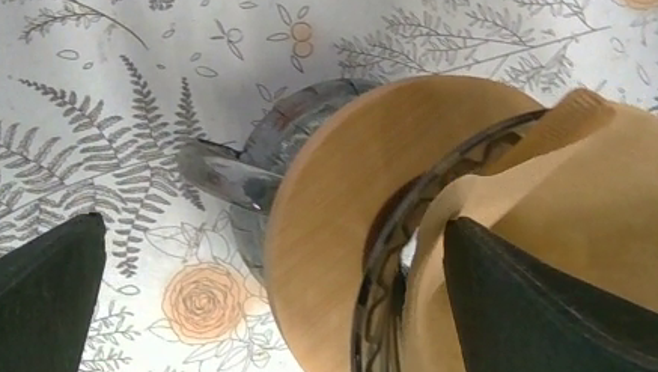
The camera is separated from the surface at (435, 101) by 207mm.
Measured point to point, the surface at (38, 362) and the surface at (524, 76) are 290mm apart.
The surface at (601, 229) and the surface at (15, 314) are 139mm apart.
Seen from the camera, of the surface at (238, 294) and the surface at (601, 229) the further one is the surface at (238, 294).
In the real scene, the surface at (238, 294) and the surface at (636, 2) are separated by 262mm, point to point.
